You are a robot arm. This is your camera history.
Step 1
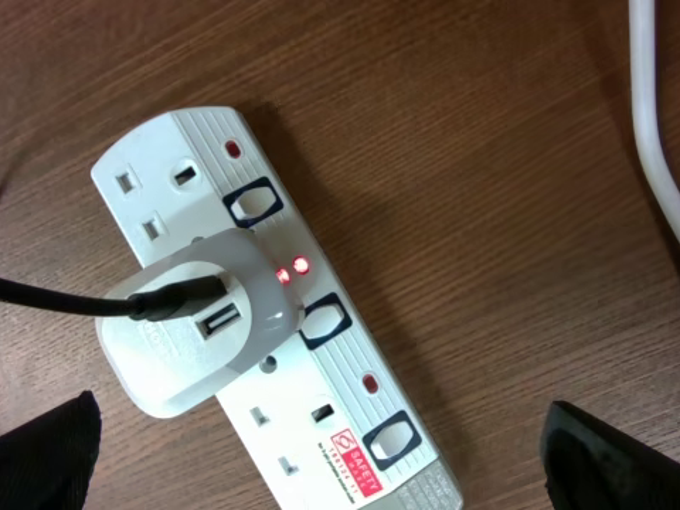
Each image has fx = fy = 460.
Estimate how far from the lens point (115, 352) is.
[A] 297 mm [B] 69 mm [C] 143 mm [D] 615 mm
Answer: C
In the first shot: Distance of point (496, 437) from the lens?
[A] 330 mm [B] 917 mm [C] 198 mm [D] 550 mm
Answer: C
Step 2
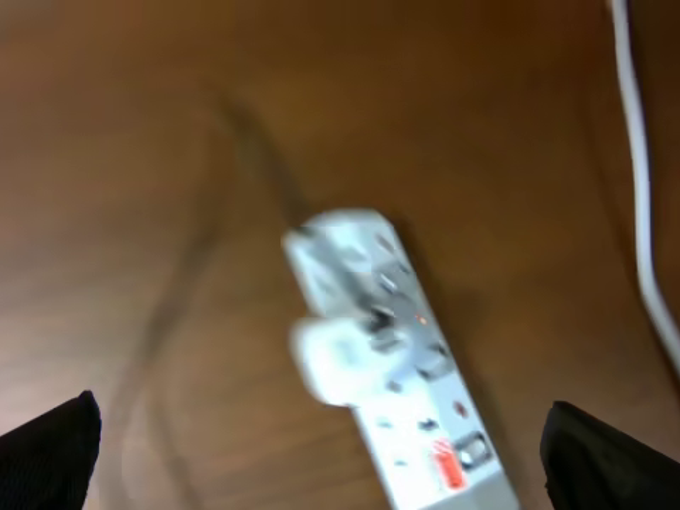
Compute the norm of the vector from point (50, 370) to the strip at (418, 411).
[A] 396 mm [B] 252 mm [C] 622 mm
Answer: B
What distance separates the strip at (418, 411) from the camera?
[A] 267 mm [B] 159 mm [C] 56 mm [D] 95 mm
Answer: A
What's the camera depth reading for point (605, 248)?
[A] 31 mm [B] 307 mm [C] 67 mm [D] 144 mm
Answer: B
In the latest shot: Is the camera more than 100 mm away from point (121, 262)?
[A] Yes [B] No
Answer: A
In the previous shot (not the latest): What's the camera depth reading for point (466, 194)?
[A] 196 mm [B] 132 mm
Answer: A
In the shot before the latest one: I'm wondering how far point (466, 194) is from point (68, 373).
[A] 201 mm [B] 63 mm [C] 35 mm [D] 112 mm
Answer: A
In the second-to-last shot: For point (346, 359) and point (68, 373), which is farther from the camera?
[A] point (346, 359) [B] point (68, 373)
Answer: B
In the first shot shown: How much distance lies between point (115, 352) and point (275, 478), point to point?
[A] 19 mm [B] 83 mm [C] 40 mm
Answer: B
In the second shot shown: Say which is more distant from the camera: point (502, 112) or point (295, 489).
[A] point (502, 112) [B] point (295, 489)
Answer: A
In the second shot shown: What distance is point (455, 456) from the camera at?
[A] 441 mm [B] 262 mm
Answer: B
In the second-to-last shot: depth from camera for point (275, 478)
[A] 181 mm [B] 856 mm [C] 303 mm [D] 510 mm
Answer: A
